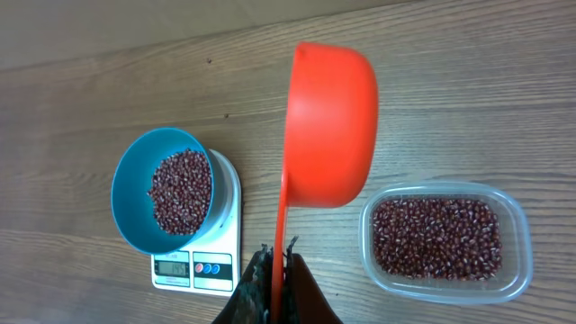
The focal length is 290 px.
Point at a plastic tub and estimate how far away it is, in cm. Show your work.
Position in the image: (502, 288)
Opposite edges: (445, 182), (445, 302)
Apparent size = 302 - 182 = 120 px
True size ≈ 12.1 cm
Depth = focal length · true size / apparent size = 290 · 12.1 / 120 = 29.2 cm
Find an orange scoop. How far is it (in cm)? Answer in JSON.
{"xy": [333, 97], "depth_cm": 8.2}
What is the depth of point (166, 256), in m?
0.457
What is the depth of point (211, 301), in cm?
44.4
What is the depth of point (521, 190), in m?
0.343
